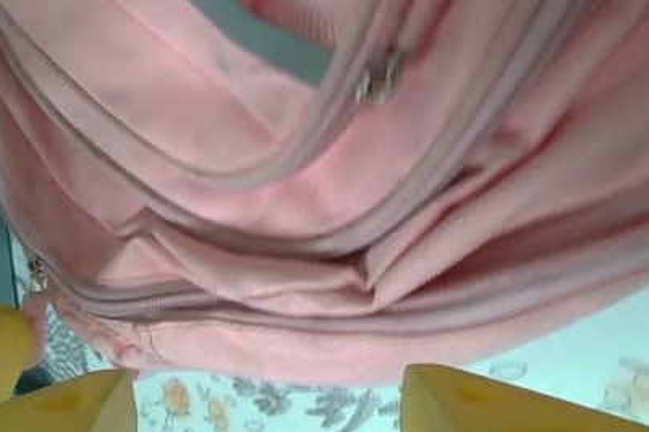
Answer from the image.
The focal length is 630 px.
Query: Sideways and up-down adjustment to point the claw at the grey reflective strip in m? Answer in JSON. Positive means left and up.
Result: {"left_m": -0.006, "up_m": 0.029}
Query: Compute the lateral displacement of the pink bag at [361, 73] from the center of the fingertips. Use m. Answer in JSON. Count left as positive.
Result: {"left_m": -0.023}
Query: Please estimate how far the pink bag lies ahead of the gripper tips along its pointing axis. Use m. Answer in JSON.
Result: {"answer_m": 0.074}
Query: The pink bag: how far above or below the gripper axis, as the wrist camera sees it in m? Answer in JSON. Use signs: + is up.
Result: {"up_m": 0.026}
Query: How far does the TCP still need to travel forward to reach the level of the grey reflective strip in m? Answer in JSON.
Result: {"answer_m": 0.083}
